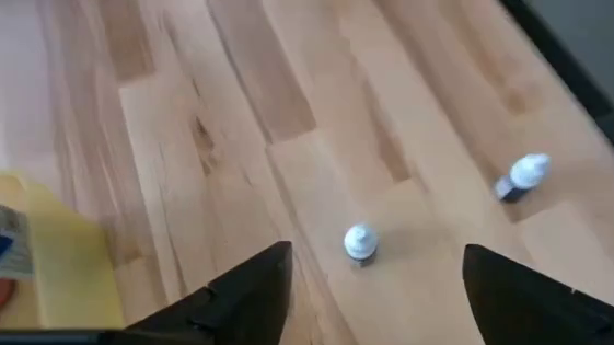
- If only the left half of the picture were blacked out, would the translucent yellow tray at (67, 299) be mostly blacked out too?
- yes
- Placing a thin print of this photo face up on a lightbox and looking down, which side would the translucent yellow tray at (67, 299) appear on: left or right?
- left
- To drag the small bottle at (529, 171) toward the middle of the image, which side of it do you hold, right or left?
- left
